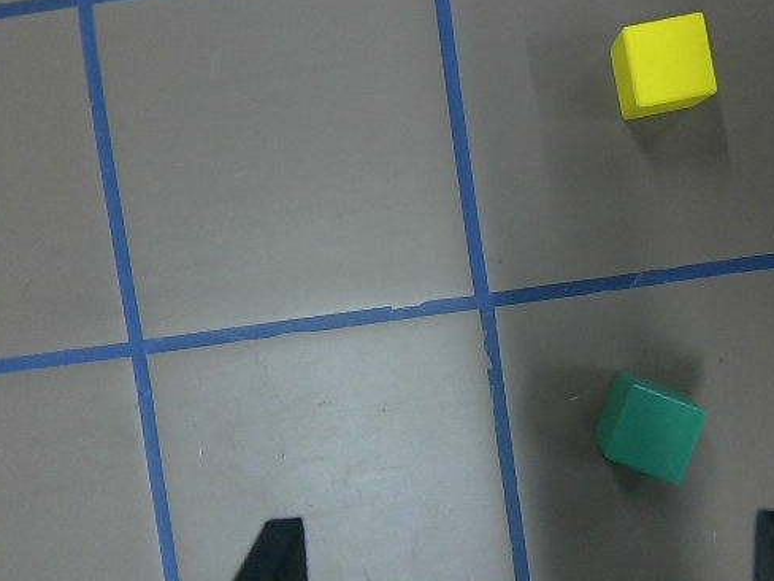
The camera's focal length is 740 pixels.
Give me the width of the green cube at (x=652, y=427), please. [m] roughly 0.060 m
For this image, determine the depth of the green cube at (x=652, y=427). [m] roughly 0.446 m
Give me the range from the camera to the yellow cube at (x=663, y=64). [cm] roughly 43.9 cm
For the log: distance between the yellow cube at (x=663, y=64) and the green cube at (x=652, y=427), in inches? roughly 8.6 in
